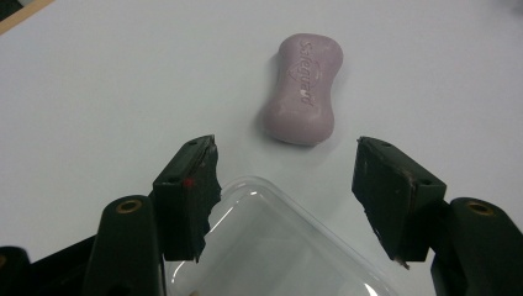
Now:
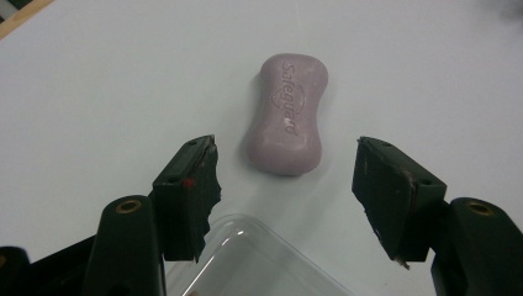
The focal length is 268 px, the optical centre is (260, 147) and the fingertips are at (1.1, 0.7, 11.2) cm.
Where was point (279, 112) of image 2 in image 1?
[295, 84]
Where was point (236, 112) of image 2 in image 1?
[254, 86]
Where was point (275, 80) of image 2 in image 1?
[293, 56]
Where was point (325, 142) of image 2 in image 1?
[337, 115]
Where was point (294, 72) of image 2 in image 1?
[311, 49]
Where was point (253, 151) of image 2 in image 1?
[269, 119]
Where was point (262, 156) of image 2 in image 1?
[277, 123]
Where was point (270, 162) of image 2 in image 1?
[285, 129]
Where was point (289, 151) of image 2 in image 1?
[304, 119]
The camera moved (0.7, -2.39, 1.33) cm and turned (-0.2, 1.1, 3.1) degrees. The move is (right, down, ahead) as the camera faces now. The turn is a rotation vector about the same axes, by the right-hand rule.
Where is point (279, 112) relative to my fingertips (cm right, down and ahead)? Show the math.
In image 1: (295, 84)
Lens distortion: small
Without the rotation = (295, 84) rotated by (0.2, -1.1, -3.1) degrees = (286, 81)
Shift in y = 81 - 112 = -31 px
Pixels from centre = 81 - 147 = -66 px
Depth = (focal length × move down - pixels from centre × move ahead) / shift = (268 × (-2.39) - (-66) × 1.33) / (-31) = (-640.52 - (-87.78)) / (-31) = -552.74 / (-31) = 17.8 cm
Right of the camera = (x - centre x) × depth / focal length = (279 - 260) × 17.8 / 268 = 1.3 cm
Down from the camera = (y - centre y) × depth / focal length = (112 - 147) × 17.8 / 268 = -2.3 cm
Offset = (right, down, depth) - fingertips = (1.3, -2.3, 17.8) - (1.1, 0.7, 11.2) = (0.2, -3.0, 6.6) cm
Between the fingers? no
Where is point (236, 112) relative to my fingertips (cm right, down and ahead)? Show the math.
In image 1: (254, 86)
Lens distortion: small
Without the rotation = (254, 86) rotated by (0.2, -1.1, -3.1) degrees = (246, 86)
Shift in y = 86 - 112 = -26 px
Pixels from centre = 86 - 147 = -61 px
Depth = (focal length × move down - pixels from centre × move ahead) / shift = (268 × (-2.39) - (-61) × 1.33) / (-26) = (-640.52 - (-81.13)) / (-26) = -559.39 / (-26) = 21.5 cm
Right of the camera = (x - centre x) × depth / focal length = (236 - 260) × 21.5 / 268 = -1.9 cm
Down from the camera = (y - centre y) × depth / focal length = (112 - 147) × 21.5 / 268 = -2.8 cm
Offset = (right, down, depth) - fingertips = (-1.9, -2.8, 21.5) - (1.1, 0.7, 11.2) = (-3.0, -3.5, 10.3) cm
Between the fingers? no
